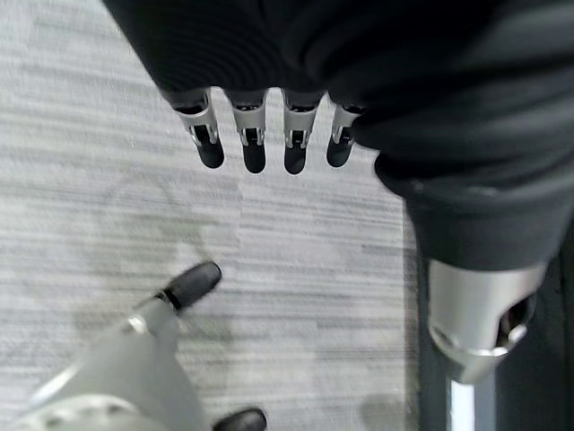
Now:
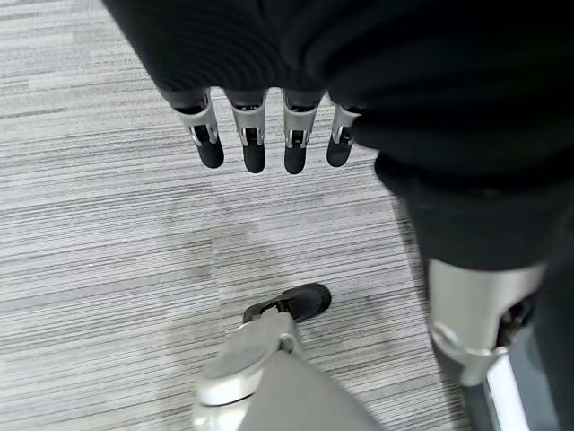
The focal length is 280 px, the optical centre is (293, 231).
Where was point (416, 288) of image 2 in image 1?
[402, 249]
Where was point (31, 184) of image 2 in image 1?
[90, 54]
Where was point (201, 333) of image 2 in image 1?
[217, 233]
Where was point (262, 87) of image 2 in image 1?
on the gripper
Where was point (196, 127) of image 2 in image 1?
on the gripper
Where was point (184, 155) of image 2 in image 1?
hidden
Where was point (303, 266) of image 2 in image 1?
[316, 203]
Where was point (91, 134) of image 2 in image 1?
hidden
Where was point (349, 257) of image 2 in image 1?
[355, 208]
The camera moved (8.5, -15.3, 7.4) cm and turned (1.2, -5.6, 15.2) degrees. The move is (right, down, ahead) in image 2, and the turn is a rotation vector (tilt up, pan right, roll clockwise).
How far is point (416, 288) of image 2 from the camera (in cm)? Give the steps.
Match in image 1: (402, 249)
Lens distortion: small
Corrected for the turn = (402, 249) rotated by (-1.2, 5.6, -15.2) degrees = (436, 221)
Disparity in y = 221 - 288 = -67 px
Pixels from centre = 221 - 231 = -10 px
Depth = (focal length * move down - pixels from centre * move ahead) / disparity = (280 * (-15.3) - (-10) * 7.4) / (-67) = (-4284 - (-74)) / (-67) = -4210 / (-67) = 62.8 cm
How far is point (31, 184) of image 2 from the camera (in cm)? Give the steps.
Match in image 1: (90, 54)
Lens distortion: small
Corrected for the turn = (90, 54) rotated by (-1.2, 5.6, -15.2) degrees = (96, 125)
Disparity in x = 96 - 31 = 65 px
Pixels from centre = 96 - 293 = -197 px
Depth = (focal length * move right - pixels from centre * move ahead) / disparity = (280 * 8.5 - (-197) * 7.4) / 65 = (2380 - (-1457.8)) / 65 = 3837.8 / 65 = 59.0 cm
